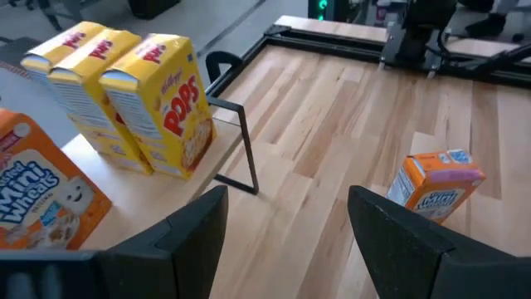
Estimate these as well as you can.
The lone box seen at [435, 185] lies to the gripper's right.
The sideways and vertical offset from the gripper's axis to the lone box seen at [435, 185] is 17 centimetres to the right and 8 centimetres down.
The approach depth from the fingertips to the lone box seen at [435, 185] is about 17 centimetres.
